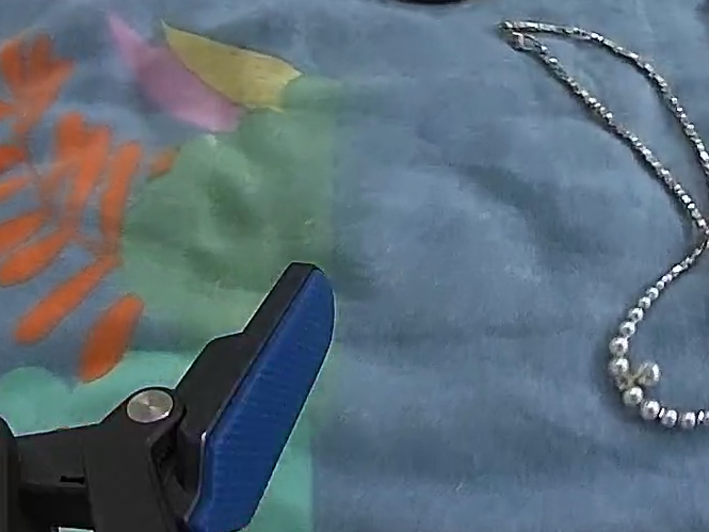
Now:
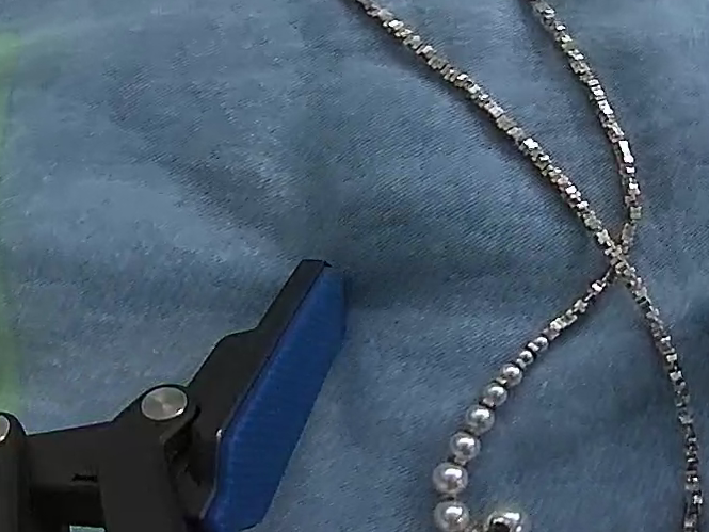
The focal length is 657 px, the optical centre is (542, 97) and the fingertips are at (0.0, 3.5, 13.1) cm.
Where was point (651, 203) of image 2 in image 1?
out of view
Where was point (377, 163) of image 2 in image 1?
[582, 174]
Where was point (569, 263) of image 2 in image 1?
[684, 236]
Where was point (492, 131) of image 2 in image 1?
[643, 162]
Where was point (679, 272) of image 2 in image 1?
out of view
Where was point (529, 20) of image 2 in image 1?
[662, 102]
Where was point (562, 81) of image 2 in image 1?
[680, 138]
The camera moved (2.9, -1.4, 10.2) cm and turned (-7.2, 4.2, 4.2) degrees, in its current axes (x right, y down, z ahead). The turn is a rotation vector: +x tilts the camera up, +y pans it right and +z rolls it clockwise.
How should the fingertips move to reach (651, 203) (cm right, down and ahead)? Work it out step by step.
Same point in image 1: out of view, so can't triangulate
Estimated depth ≈ 12.3 cm
Right of the camera = (x − centre x) × depth ÷ focal length = (651 − 542) × 12.3 ÷ 657 = 2.0 cm
Down from the camera = (y − centre y) × depth ÷ focal length = (203 − 97) × 12.3 ÷ 657 = 2.0 cm
From the fingertips = (right, down, depth) − fingertips = (2.0, 2.0, 12.3) − (0.0, 3.5, 13.1) = (2.0, -1.5, -0.8) cm
Would closing now pinch that exact spot? maybe
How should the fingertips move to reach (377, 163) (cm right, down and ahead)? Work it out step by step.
Same point in image 1: (582, 174)
Lens distortion: small
With the camera's turn undone = (582, 174) rotated by (7.2, -4.2, -4.2) degrees = (536, 90)
Parallax in x = 536 − 377 = 159 px
Pixels from centre = 536 − 542 = -6 px
Depth = (focal length × move right − pixels from centre × move ahead) ÷ parallax = (657 × 2.9 − (-6) × 10.2) ÷ 159 = (1905.3 − (-61.2)) ÷ 159 = 1966.5 ÷ 159 = 12.4 cm
Right of the camera = (x − centre x) × depth ÷ focal length = (377 − 542) × 12.4 ÷ 657 = -3.1 cm
Down from the camera = (y − centre y) × depth ÷ focal length = (163 − 97) × 12.4 ÷ 657 = 1.2 cm
From the fingertips = (right, down, depth) − fingertips = (-3.1, 1.2, 12.4) − (0.0, 3.5, 13.1) = (-3.1, -2.3, -0.7) cm
Would closing now pinch that exact spot? no
